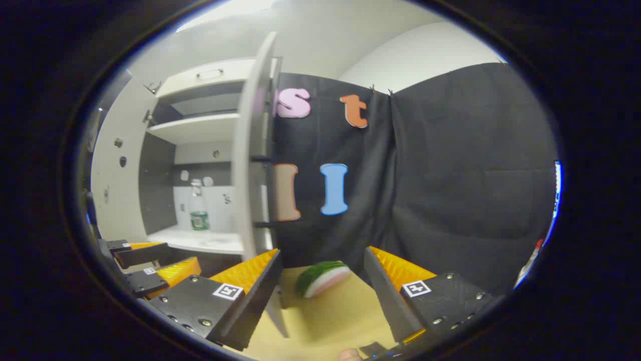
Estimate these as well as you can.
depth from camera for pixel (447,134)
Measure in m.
About 0.618 m

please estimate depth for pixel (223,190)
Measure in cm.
About 61.7 cm

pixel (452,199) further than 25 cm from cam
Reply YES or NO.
YES

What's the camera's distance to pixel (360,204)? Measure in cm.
About 93.0 cm

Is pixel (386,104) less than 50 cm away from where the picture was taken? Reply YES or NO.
NO

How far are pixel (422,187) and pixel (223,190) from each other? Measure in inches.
About 40.5 in

